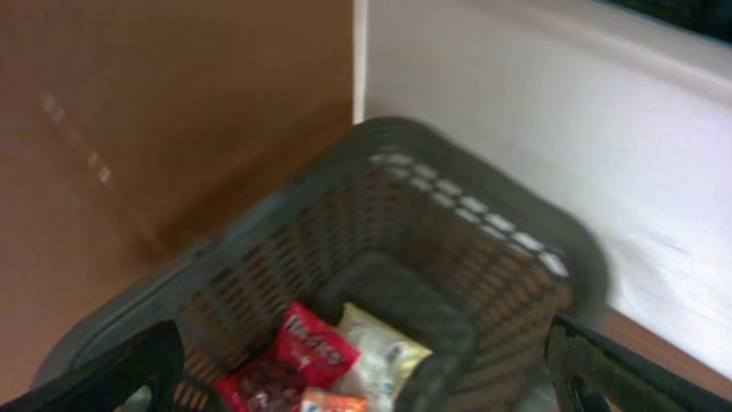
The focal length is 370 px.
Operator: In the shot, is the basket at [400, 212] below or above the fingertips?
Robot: above
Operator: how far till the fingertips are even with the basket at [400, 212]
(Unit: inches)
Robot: 15.8 inches
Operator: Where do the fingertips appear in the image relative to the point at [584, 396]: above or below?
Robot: above
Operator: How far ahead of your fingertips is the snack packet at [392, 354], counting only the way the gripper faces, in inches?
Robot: 11.0 inches
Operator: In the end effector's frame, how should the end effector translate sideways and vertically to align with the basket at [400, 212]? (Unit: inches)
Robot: right: 1.9 inches; down: 6.6 inches
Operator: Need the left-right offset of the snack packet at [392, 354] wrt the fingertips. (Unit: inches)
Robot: right: 1.3 inches
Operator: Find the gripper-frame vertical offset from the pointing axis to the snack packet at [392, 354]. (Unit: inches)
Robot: down: 12.4 inches
